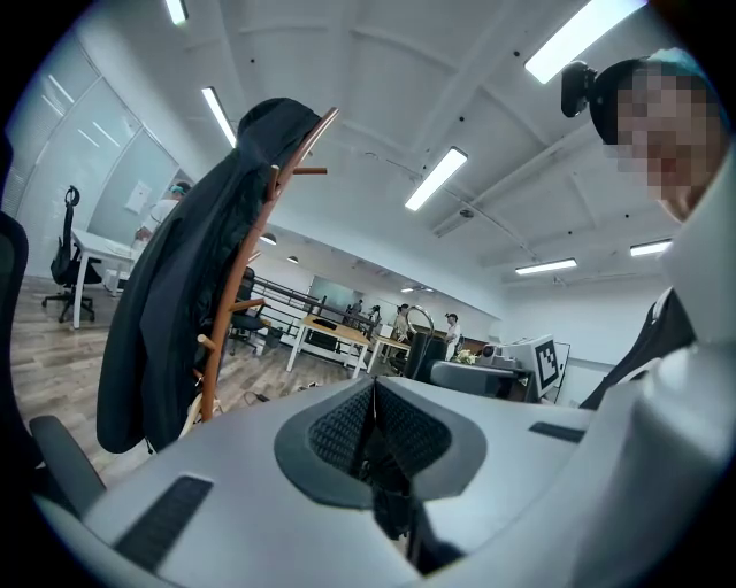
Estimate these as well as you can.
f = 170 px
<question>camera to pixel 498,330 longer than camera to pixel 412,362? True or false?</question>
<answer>true</answer>
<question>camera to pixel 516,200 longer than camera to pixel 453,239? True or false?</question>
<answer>false</answer>
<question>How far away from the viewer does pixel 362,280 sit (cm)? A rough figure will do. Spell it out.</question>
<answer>four hundred forty-nine centimetres</answer>
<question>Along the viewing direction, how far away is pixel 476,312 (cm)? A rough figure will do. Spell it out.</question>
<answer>four hundred fifty-seven centimetres</answer>
